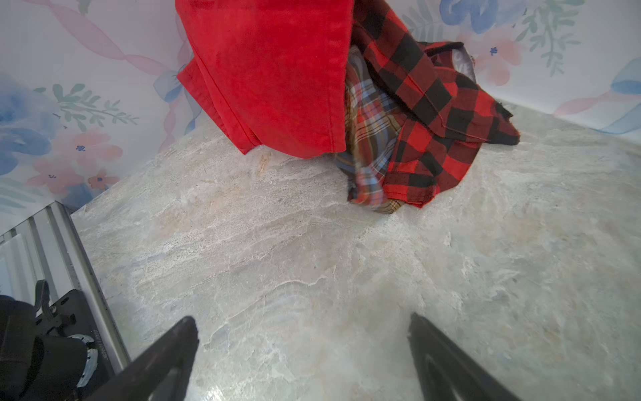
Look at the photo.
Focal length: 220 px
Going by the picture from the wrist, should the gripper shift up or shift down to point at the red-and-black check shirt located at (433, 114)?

Up

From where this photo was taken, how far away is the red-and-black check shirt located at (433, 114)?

346 mm

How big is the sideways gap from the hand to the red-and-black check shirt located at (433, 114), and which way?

Right 203 mm

